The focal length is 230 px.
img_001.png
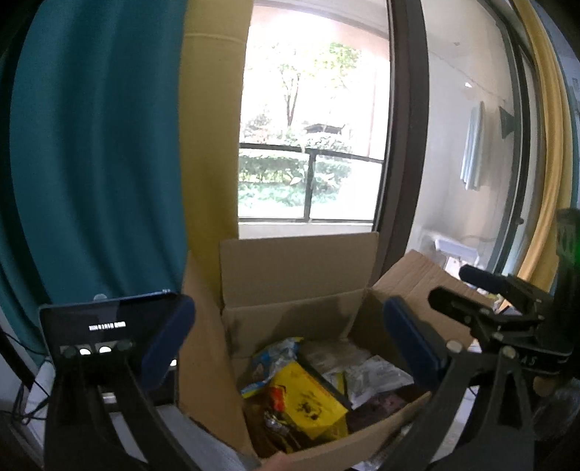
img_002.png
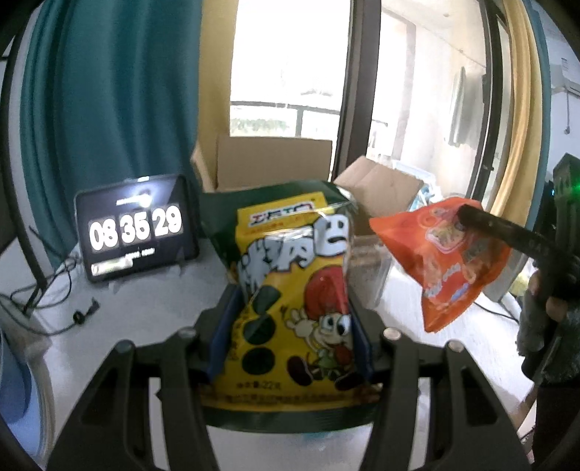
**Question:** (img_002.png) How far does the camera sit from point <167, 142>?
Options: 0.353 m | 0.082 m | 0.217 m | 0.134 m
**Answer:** 0.353 m

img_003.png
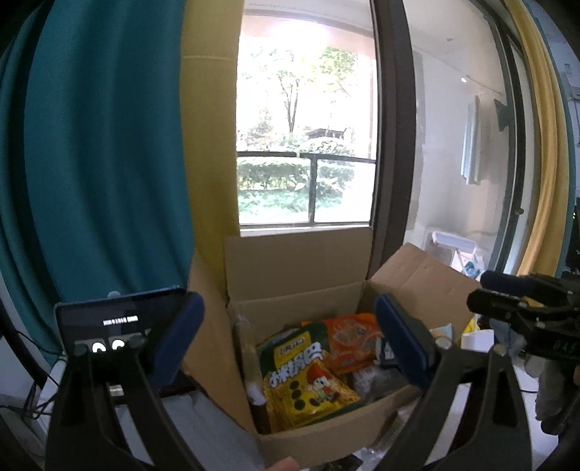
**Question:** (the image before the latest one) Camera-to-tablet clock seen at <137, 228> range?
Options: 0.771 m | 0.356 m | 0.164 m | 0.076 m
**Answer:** 0.356 m

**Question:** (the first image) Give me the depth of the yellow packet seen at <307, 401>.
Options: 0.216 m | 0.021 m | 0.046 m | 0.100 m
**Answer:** 0.216 m

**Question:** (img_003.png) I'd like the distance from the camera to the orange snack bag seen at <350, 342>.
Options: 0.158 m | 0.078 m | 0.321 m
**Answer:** 0.321 m

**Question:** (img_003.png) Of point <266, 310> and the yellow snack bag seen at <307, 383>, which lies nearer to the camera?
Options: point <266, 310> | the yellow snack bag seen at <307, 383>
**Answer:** the yellow snack bag seen at <307, 383>

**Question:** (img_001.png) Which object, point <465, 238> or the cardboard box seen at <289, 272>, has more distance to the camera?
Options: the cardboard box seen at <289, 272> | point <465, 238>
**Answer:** point <465, 238>

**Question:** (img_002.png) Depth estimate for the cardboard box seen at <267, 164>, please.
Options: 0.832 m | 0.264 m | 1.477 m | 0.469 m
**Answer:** 0.469 m

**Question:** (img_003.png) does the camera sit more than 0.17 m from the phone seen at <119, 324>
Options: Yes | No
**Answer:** Yes

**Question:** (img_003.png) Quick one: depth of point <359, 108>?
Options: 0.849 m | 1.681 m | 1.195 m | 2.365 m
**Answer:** 1.681 m

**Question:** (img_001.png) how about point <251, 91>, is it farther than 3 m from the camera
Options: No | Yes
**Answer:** No

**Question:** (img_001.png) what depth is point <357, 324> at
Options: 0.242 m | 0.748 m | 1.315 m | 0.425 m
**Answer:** 0.425 m

